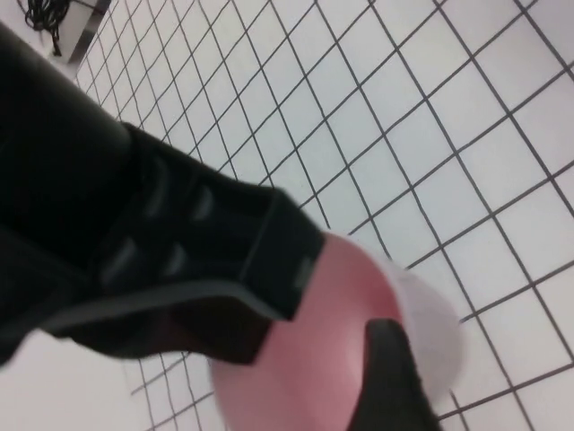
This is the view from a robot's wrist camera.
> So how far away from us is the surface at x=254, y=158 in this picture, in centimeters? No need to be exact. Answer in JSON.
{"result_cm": 53}
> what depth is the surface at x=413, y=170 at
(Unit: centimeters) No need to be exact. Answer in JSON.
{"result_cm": 41}
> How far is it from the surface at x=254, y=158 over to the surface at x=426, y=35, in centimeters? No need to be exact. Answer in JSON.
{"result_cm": 20}
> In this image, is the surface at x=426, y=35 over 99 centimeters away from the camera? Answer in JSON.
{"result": false}
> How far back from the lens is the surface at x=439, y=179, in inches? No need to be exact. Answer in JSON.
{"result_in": 15}
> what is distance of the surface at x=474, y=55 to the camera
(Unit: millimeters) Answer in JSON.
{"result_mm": 389}
